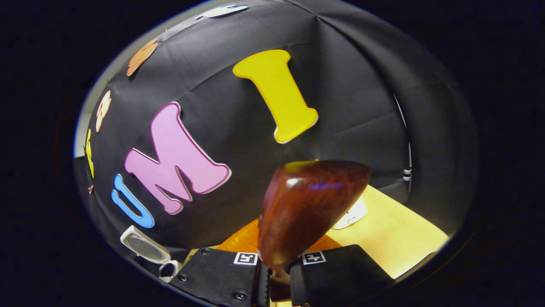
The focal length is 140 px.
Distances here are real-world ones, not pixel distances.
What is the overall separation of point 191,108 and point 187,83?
9.5cm

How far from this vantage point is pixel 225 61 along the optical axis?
278mm

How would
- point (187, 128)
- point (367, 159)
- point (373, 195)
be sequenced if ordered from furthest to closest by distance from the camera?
point (367, 159) > point (373, 195) > point (187, 128)

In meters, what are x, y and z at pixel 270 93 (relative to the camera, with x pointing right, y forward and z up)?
(-0.008, 0.340, 0.200)

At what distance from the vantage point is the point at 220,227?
1.491 feet

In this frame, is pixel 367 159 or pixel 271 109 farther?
pixel 367 159

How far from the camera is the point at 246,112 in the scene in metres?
0.344

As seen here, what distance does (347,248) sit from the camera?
62 mm

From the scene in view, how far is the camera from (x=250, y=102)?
336mm

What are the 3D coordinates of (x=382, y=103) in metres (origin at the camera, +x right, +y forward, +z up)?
(0.386, 0.330, 0.215)

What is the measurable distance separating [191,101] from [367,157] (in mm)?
625

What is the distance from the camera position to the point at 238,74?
0.964 feet

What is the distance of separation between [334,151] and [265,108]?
0.973 ft

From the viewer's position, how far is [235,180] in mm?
397

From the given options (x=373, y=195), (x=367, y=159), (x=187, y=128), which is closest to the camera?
(x=187, y=128)

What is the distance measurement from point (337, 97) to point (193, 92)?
44.3 cm

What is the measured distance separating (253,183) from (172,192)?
0.280m

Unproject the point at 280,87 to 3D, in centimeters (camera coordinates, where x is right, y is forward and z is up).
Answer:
(2.2, 34.1, 22.5)

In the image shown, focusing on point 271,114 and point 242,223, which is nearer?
point 271,114

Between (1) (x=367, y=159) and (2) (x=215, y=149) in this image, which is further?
(1) (x=367, y=159)

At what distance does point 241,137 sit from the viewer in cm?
36.3

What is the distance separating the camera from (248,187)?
0.420 metres

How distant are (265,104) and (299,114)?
11.1 centimetres
